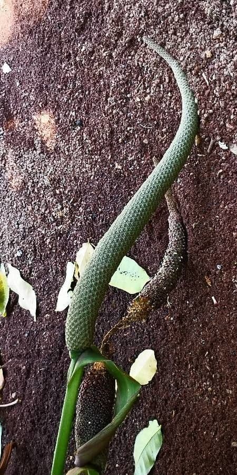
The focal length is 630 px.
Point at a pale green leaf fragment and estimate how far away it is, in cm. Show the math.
Location: (22, 291)
Endpoints: (7, 264), (36, 319)
Size in pixels = √((36 - 7)² + (319 - 264)²) = 62 px
Actual size ≈ 5.1 cm
Distance = focal length × actual size / size in pixels = 630 × 5.1 / 62 = 51.8 cm
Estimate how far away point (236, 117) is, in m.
0.48
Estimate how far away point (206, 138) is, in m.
0.49
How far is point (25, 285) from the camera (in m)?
0.52
